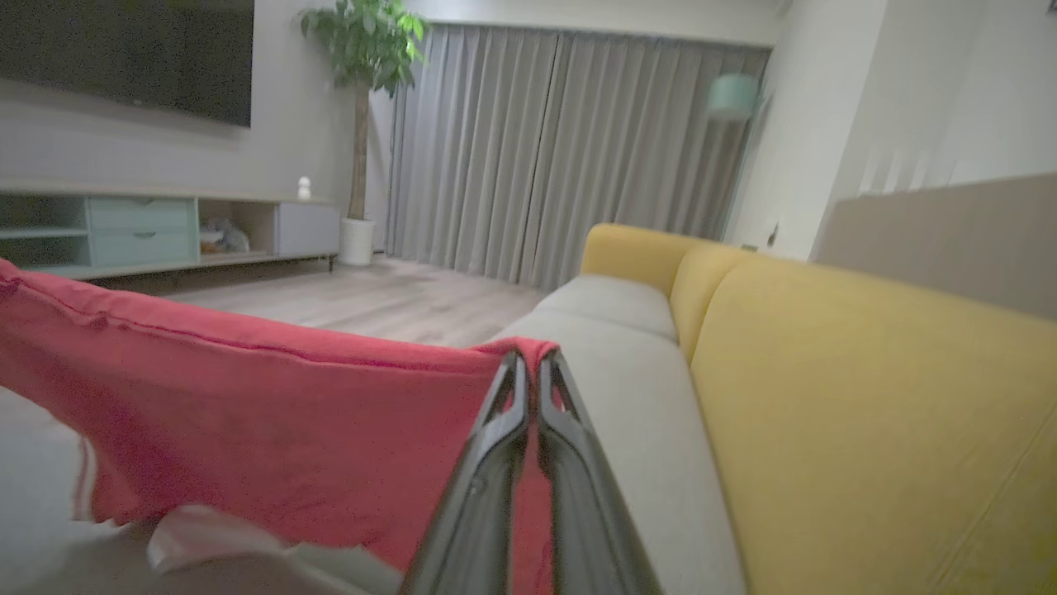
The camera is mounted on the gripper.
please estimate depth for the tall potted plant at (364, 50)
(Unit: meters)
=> It's about 2.721 m away.
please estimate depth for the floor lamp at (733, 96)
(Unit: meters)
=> It's about 2.476 m away.
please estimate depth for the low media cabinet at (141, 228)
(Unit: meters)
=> It's about 1.751 m away.
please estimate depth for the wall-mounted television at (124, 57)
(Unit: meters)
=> It's about 1.688 m away.
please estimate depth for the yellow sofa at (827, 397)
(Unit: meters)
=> It's about 0.460 m away.
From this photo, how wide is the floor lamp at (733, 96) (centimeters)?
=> It's about 29.0 cm across.
